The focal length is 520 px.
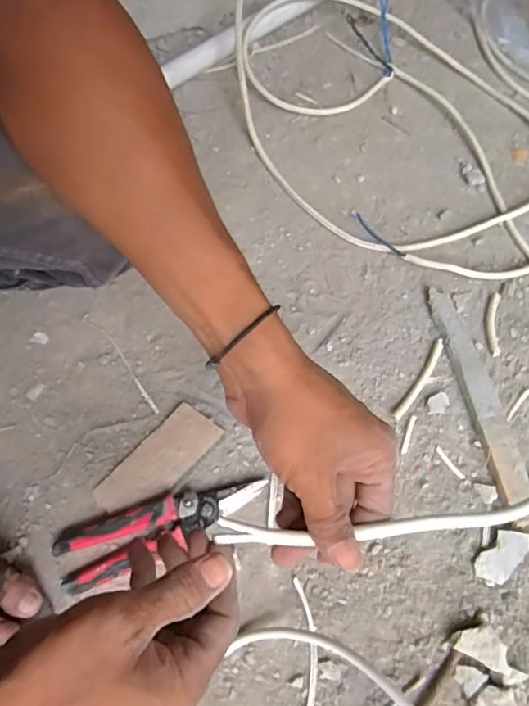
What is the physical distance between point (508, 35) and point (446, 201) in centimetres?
32.0

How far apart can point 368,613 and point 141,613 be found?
31.5 centimetres

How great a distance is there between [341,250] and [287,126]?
20.1cm

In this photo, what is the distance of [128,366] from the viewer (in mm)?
588

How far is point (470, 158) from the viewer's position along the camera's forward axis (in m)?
0.698

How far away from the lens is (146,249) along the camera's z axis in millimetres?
295

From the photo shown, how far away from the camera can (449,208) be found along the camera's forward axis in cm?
66.9

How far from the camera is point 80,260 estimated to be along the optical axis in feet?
1.186

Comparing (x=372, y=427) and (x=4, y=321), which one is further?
(x=4, y=321)

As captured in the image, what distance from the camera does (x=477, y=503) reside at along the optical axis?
1.785ft

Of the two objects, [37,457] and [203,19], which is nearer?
[37,457]

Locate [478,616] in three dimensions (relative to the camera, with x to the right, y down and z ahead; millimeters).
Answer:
(199, 244, 507)

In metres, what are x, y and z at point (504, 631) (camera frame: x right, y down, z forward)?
(0.220, 0.255, 0.502)

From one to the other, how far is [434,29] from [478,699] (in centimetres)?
84.2

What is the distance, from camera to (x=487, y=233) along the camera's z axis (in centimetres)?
65.7

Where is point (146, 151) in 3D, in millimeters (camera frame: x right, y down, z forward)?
(-66, -112, 276)

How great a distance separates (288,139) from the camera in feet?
2.290

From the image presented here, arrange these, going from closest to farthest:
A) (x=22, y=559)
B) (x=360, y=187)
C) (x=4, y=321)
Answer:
(x=22, y=559) < (x=4, y=321) < (x=360, y=187)

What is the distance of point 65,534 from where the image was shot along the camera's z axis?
0.528 meters

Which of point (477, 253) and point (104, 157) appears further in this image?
point (477, 253)

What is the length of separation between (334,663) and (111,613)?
31.3cm

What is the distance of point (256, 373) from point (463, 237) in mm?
471

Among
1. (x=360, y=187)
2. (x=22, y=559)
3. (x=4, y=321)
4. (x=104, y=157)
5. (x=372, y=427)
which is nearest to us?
(x=104, y=157)
